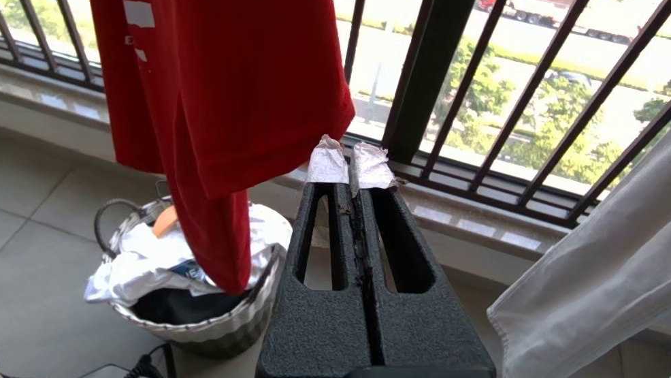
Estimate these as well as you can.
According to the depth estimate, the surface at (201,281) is ninety-two centimetres from the camera.
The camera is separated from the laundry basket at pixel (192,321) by eighty-nine centimetres.
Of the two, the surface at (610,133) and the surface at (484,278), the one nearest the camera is the surface at (610,133).
